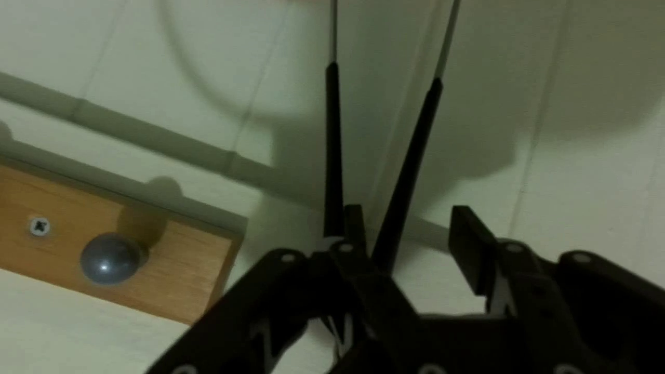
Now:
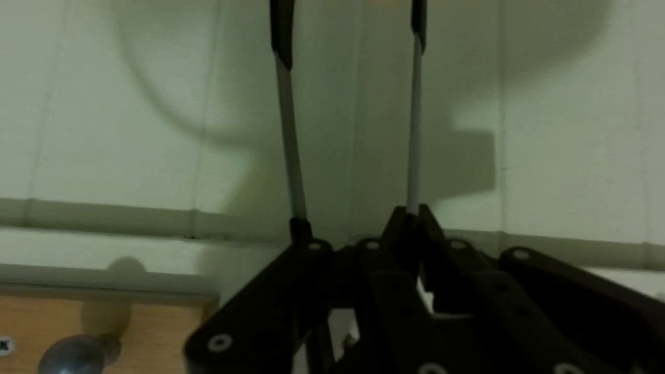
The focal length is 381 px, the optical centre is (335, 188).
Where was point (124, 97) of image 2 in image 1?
[194, 28]
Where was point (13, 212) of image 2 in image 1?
[62, 107]
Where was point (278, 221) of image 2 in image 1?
[308, 183]
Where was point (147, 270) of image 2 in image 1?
[184, 194]
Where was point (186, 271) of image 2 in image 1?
[219, 205]
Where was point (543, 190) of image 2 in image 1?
[551, 221]
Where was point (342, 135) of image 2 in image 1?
[386, 121]
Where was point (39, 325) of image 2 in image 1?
[78, 216]
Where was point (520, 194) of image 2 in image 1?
[530, 219]
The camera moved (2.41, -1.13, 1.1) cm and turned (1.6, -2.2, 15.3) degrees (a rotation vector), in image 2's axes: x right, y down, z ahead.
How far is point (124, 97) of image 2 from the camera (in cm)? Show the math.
Same point in image 1: (194, 28)
Lens distortion: small
With the camera's turn undone = (194, 28) rotated by (-1.6, 2.2, -15.3) degrees = (177, 82)
Shift in x = 177 - 124 = 53 px
Pixels from centre = 177 - 335 = -158 px
Depth = (focal length * move right - pixels from centre * move ahead) / shift = (381 * 2.41 - (-158) * 1.1) / 53 = (918.21 - (-173.8)) / 53 = 1092.01 / 53 = 20.6 cm
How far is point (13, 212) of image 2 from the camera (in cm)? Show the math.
Same point in image 1: (62, 107)
Lens distortion: small
With the camera's turn undone = (62, 107) rotated by (-1.6, 2.2, -15.3) degrees = (74, 191)
Shift in x = 74 - 13 = 61 px
Pixels from centre = 74 - 335 = -261 px
Depth = (focal length * move right - pixels from centre * move ahead) / shift = (381 * 2.41 - (-261) * 1.1) / 61 = (918.21 - (-287.1)) / 61 = 1205.31 / 61 = 19.8 cm
